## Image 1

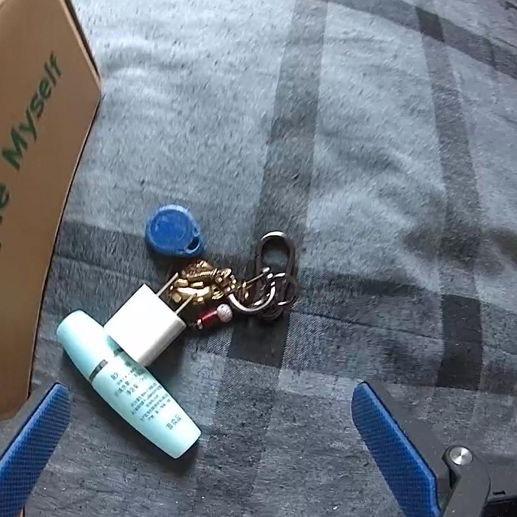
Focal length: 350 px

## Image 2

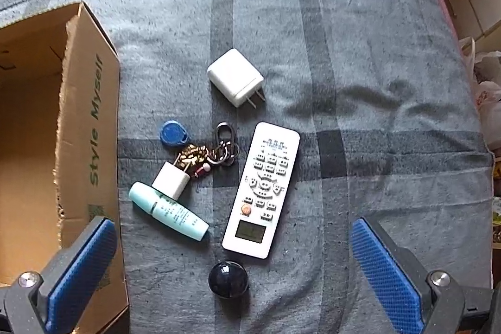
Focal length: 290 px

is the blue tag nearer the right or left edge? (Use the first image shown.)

Left

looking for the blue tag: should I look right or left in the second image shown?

Left

